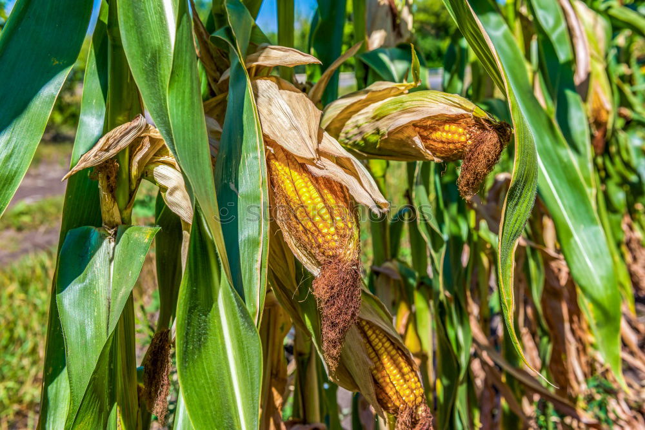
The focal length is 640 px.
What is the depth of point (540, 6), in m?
0.749
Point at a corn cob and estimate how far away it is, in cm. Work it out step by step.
Position in the image: (320, 242)
Endpoints: (280, 147), (334, 369)
Apparent span = √((334 − 280)² + (369 − 147)²) = 228 px
True span ≈ 18.3 cm
Distance = focal length × true span ÷ apparent span = 640 × 18.3 ÷ 228 = 51.4 cm
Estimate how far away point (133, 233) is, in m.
0.530
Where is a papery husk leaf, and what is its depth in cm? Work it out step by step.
Position in the image: (353, 338)
Endpoints: (270, 242), (384, 416)
Apparent span = √((384 − 270)² + (416 − 242)²) = 208 px
True span ≈ 19.0 cm
Distance = focal length × true span ÷ apparent span = 640 × 19.0 ÷ 208 = 58.5 cm
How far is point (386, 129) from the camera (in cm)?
56.4
